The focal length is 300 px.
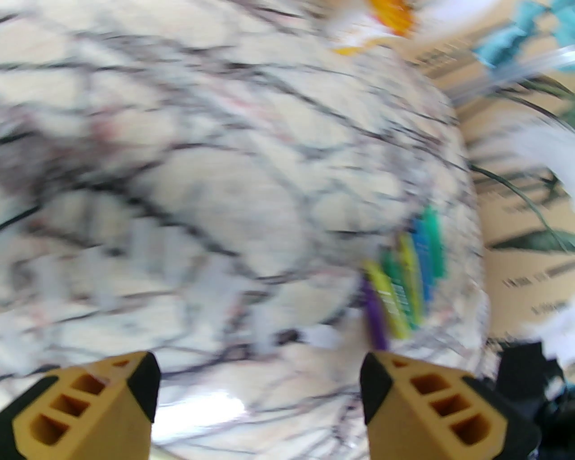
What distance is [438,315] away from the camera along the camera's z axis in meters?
0.379

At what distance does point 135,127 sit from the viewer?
0.584 feet

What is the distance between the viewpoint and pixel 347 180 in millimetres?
289

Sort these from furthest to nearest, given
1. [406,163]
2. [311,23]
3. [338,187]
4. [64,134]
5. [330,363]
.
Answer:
[406,163], [311,23], [338,187], [330,363], [64,134]

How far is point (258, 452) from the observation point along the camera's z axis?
18.4cm

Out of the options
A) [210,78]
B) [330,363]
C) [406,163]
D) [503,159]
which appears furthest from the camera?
[503,159]

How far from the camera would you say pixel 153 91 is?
7.40 inches

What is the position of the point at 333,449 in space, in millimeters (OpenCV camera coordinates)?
(73, 231, 226)

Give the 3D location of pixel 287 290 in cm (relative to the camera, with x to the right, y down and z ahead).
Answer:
(2.0, 5.3, 22.5)

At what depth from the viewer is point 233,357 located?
190 mm

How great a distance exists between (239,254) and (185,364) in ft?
0.276

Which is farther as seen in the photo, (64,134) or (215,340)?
(215,340)

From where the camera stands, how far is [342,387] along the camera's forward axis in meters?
0.244

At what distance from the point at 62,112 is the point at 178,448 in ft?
0.776

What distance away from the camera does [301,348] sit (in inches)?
8.83

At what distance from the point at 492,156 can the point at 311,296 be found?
71.5 centimetres

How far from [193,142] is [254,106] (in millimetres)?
68

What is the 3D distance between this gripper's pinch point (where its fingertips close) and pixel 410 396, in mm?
55

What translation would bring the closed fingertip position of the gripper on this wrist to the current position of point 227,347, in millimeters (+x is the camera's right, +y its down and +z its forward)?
(-18, 39, 98)

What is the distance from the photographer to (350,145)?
30.4cm

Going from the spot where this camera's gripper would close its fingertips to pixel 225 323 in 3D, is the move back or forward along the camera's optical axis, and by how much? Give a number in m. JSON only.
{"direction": "forward", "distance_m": 0.100}

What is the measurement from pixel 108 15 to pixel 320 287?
29.1 centimetres

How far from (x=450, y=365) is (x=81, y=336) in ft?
1.818

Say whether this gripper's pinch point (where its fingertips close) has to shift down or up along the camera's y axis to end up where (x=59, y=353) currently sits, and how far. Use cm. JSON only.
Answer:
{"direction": "down", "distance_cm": 3.0}

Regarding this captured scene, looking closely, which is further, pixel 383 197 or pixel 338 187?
pixel 383 197

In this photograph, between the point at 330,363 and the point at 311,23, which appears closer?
the point at 330,363

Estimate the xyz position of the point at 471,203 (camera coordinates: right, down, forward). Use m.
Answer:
(0.501, -0.042, 0.575)
